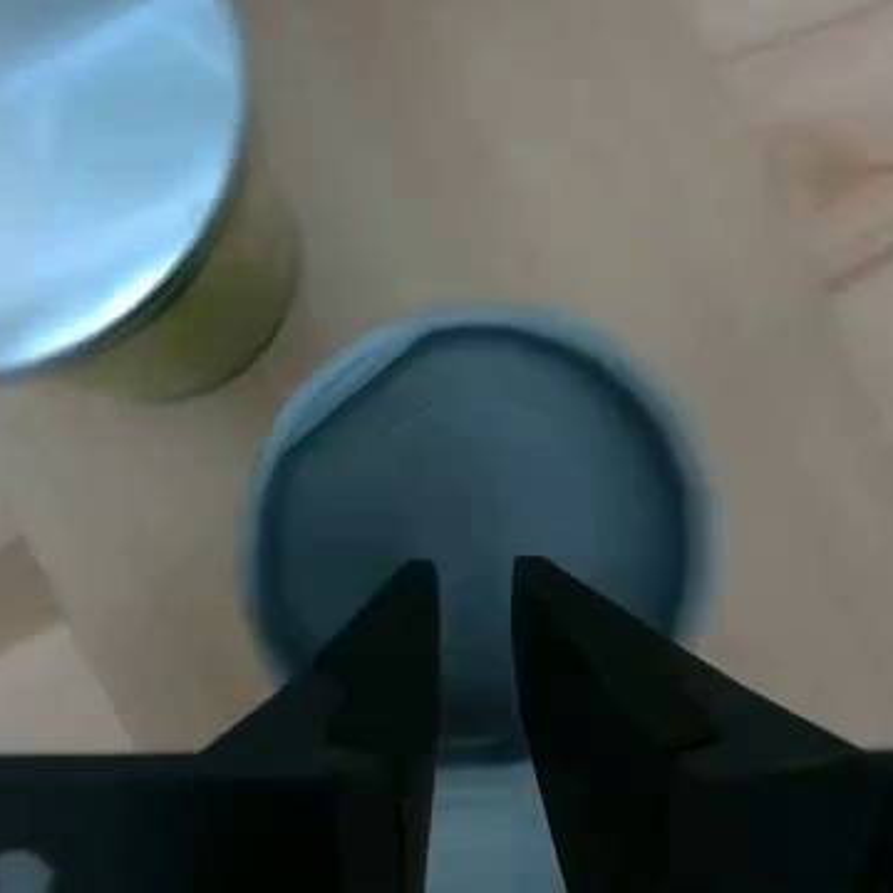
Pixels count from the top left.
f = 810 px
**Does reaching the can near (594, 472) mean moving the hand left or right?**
Right.

